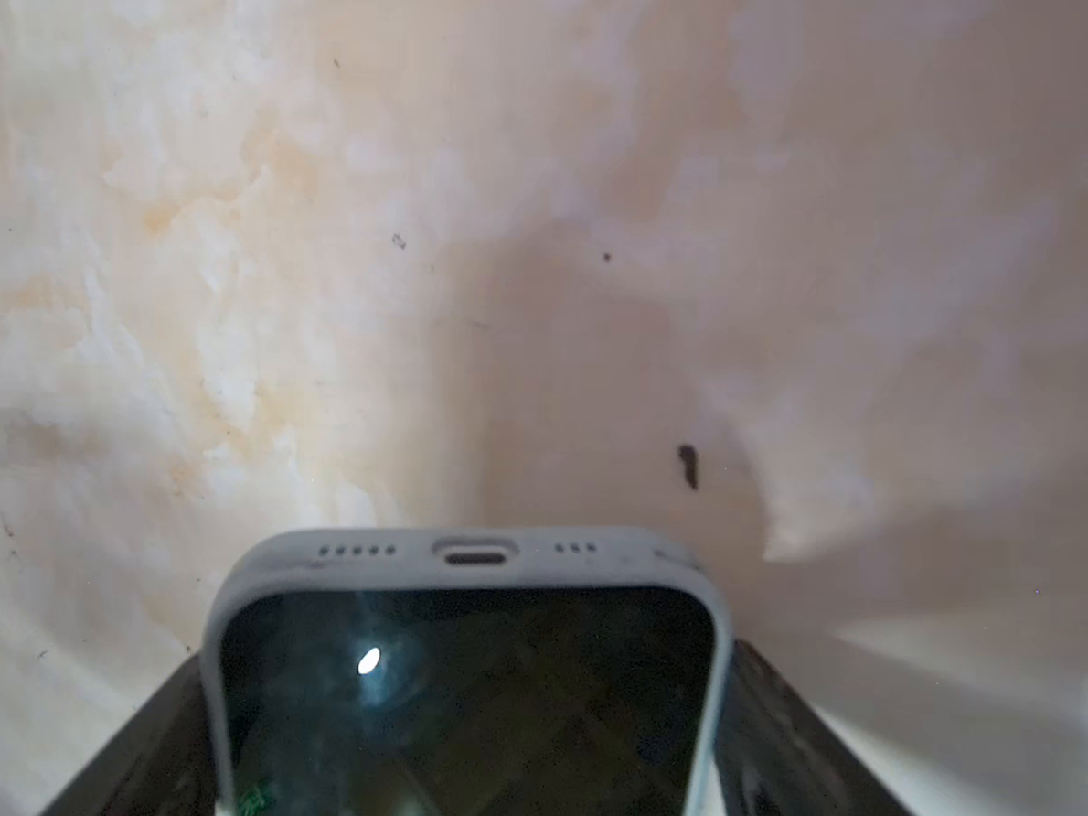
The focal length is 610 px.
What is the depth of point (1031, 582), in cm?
7.5
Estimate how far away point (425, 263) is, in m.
0.117
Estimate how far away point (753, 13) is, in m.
0.079
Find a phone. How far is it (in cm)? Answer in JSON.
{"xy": [466, 692], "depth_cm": 8.4}
